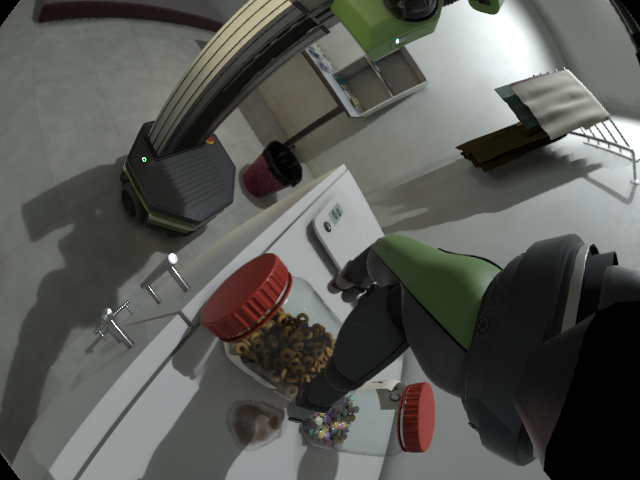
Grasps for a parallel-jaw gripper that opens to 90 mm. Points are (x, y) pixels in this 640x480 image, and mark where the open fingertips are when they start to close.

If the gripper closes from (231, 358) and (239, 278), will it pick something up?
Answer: No

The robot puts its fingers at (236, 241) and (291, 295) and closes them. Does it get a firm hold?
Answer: Yes

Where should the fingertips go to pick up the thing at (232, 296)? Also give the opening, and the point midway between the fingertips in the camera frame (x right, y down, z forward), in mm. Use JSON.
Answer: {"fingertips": [[230, 249], [268, 340]], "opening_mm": 73, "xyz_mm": [-51, 41, 158]}

